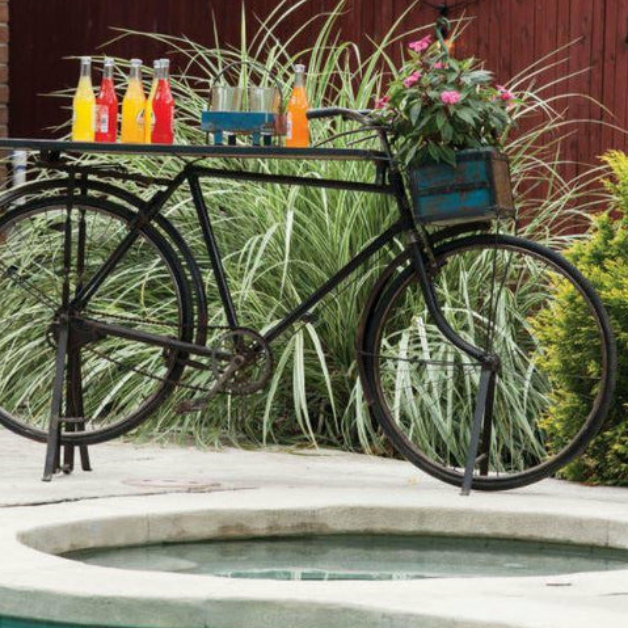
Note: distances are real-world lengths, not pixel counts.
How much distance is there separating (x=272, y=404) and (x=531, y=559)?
282cm

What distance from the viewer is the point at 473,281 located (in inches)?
503

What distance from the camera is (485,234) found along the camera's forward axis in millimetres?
11043

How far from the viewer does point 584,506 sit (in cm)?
1055

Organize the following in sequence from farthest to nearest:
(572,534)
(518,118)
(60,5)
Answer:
1. (60,5)
2. (518,118)
3. (572,534)

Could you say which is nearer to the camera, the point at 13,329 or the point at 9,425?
the point at 9,425

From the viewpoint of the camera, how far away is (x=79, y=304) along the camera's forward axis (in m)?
11.2

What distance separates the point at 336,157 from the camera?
10773 mm

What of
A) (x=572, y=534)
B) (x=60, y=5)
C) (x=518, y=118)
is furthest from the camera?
(x=60, y=5)

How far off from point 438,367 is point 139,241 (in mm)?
1772

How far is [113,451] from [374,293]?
162cm

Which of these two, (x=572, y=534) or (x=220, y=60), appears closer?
(x=572, y=534)

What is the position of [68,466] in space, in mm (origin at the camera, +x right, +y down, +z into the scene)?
(-805, 499, 11361)

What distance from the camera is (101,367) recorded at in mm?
12768

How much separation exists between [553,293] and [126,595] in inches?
193

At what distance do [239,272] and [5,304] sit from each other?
114 cm

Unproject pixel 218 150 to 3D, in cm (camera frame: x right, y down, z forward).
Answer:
(-30, -51, 1068)

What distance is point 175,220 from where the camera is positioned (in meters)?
13.5

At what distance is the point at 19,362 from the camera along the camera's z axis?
1303 centimetres

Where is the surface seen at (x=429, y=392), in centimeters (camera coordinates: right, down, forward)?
(41, 28, 1227)

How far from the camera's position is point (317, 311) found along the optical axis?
40.9 ft

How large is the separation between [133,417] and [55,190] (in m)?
1.07
